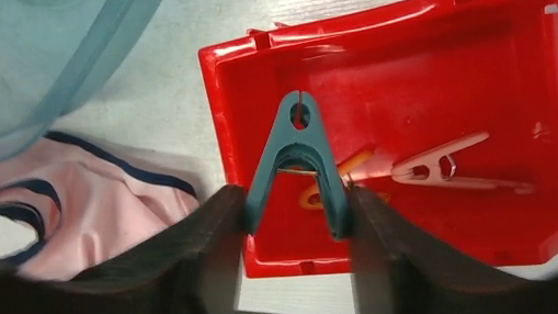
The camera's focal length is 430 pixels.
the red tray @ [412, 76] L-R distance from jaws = Right: 7.1 centimeters.
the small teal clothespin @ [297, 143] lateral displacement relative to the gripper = Right: 0.3 centimeters.
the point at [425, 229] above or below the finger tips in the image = Below.
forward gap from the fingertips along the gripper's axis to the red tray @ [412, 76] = 11.0 centimeters.
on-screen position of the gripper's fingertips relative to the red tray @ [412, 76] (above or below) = Below.
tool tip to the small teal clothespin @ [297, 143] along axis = 1.0 centimeters.
